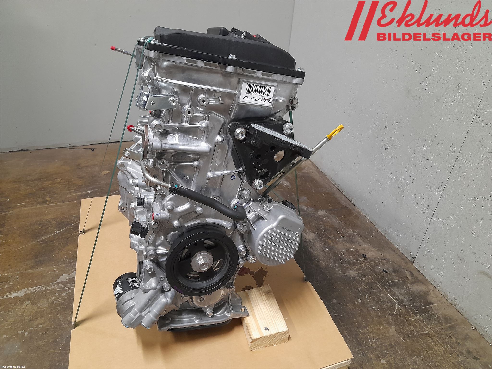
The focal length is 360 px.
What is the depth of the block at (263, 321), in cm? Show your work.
Edges: (255, 288), (270, 346)
Physical size ≈ 14.6 cm
Apparent size = √((270 − 255)² + (346 − 288)²) = 60 px
Distance = focal length × physical size / apparent size = 360 × 14.6 / 60 = 87.6 cm
